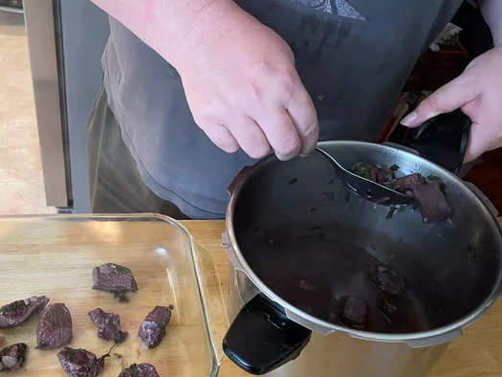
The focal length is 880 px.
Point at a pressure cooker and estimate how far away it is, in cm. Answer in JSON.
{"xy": [336, 263], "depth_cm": 80.5}
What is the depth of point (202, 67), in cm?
70.3
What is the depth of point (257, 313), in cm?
67.0
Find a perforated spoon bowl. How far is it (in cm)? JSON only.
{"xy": [367, 186], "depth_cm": 78.5}
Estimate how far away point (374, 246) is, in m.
0.822
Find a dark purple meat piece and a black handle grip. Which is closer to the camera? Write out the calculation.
Dark purple meat piece: pixel (13, 313), depth ≈ 81.6 cm
Black handle grip: pixel (264, 337), depth ≈ 66.3 cm
Depths: 66.3 < 81.6
Closer to the camera: black handle grip
